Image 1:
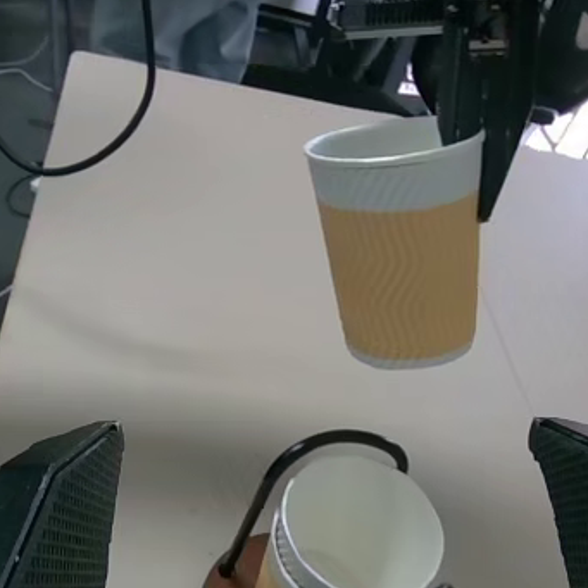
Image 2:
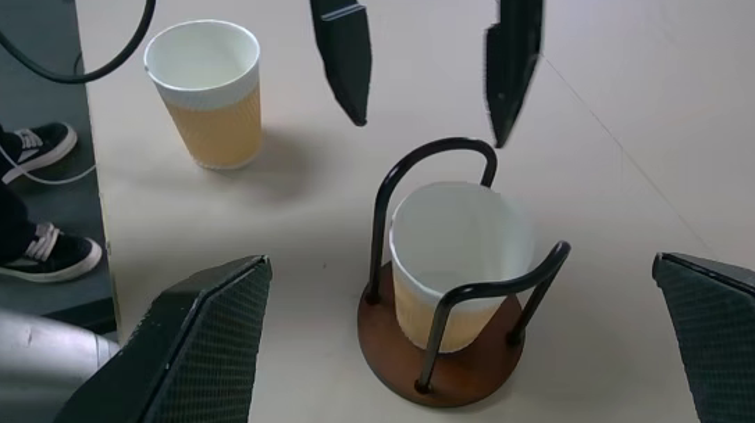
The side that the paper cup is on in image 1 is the right.
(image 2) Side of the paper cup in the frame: left.
